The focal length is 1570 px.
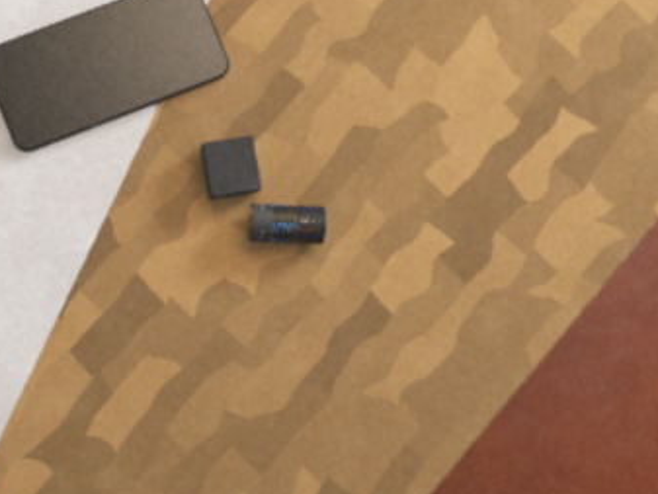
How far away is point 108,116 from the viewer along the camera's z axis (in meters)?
1.06

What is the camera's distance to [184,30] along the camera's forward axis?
1074mm

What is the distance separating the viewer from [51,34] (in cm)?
105.5

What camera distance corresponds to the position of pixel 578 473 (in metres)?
1.88

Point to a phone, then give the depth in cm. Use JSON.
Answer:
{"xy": [104, 63], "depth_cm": 106.0}

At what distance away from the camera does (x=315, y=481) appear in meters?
1.07

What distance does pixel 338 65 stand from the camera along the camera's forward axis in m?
1.10

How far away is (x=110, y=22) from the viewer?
1.06 m

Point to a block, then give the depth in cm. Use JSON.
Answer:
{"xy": [231, 166], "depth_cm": 105.8}
